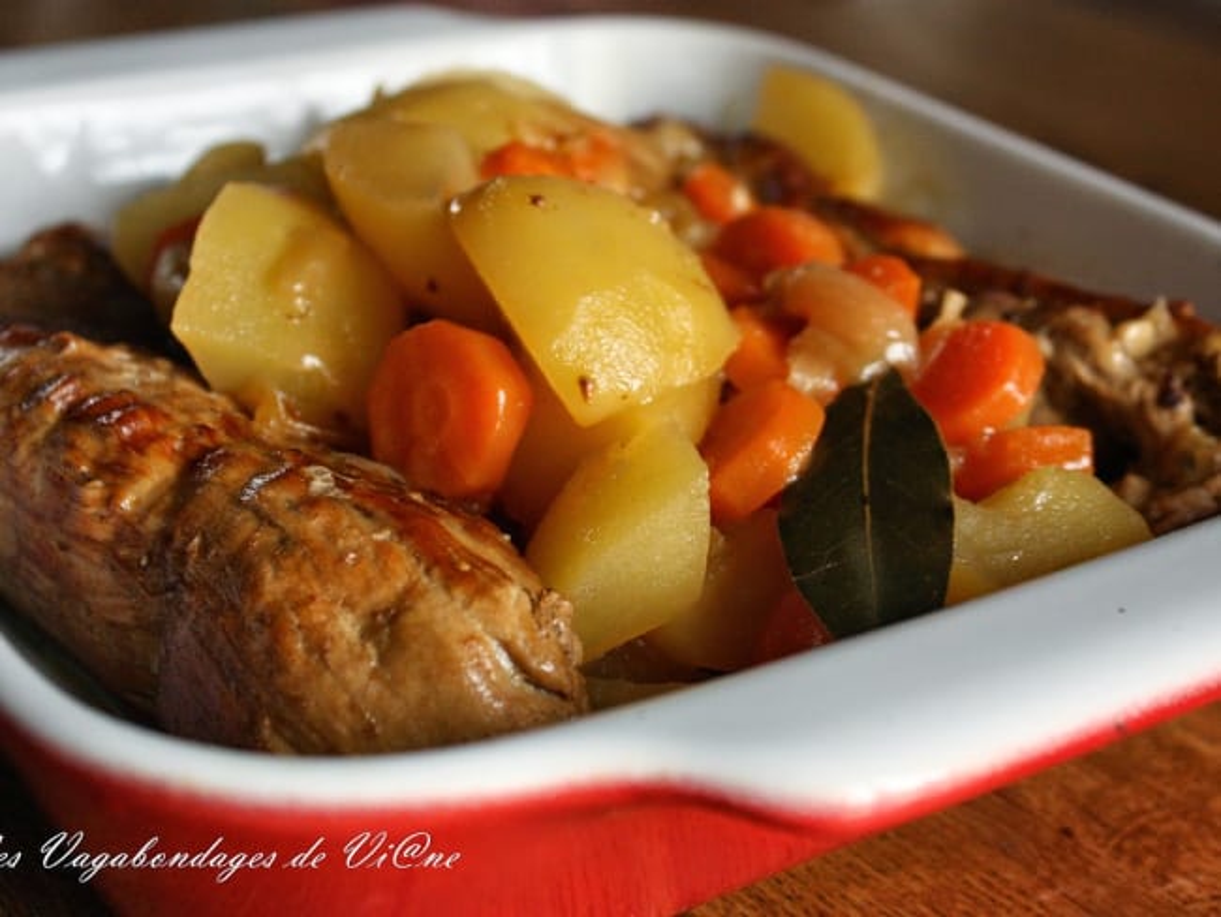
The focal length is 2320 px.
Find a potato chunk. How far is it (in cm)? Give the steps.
Pixel: (594, 290)
Endpoints: (470, 192), (707, 376)
Apparent span = sqrt((707 - 470)^2 + (376 - 192)^2) = 300 px
Real span ≈ 4.4 cm
Depth = focal length * real span / apparent span = 2320 * 4.4 / 300 = 34.0 cm
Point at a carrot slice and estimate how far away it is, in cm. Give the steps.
Pixel: (448, 408)
Endpoints: (429, 322), (468, 498)
Apparent span = sqrt((468 - 429)^2 + (498 - 322)^2) = 180 px
Real span ≈ 2.7 cm
Depth = focal length * real span / apparent span = 2320 * 2.7 / 180 = 34.8 cm
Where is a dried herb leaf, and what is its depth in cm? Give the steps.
Pixel: (872, 512)
Endpoints: (859, 632), (887, 373)
Apparent span = sqrt((887 - 859)^2 + (632 - 373)^2) = 261 px
Real span ≈ 3.7 cm
Depth = focal length * real span / apparent span = 2320 * 3.7 / 261 = 32.9 cm
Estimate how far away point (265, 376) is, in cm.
35.7
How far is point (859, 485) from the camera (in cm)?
33.8
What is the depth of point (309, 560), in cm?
29.7
